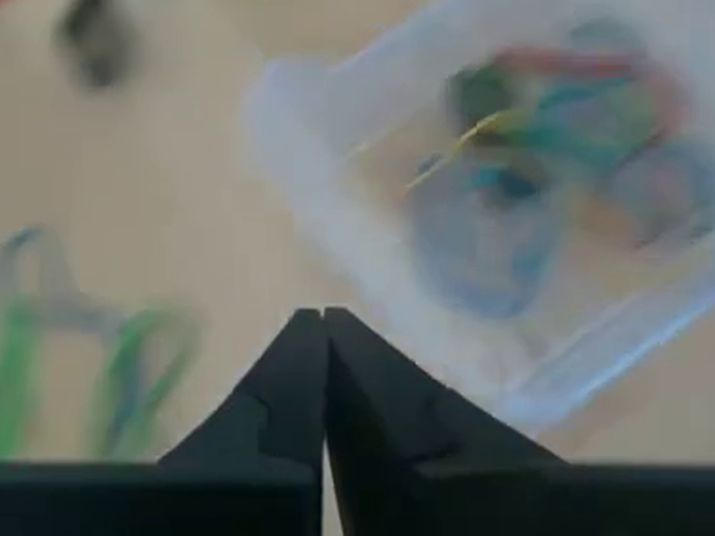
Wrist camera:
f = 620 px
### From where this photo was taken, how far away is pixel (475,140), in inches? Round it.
Depth: 11 inches.

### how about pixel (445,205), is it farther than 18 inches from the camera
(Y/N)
N.

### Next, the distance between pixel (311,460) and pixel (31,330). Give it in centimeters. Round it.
I get 25 centimeters.

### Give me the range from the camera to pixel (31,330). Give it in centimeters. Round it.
Its depth is about 26 centimeters.

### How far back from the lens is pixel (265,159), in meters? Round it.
It's about 0.28 meters away.

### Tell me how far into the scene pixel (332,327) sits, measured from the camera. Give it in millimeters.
I'd estimate 100 millimeters.

